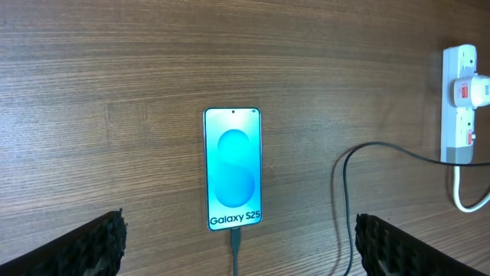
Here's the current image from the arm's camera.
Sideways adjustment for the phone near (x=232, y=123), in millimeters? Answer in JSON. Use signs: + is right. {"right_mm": -15}
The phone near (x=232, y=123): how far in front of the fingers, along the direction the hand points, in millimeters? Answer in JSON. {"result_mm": 202}
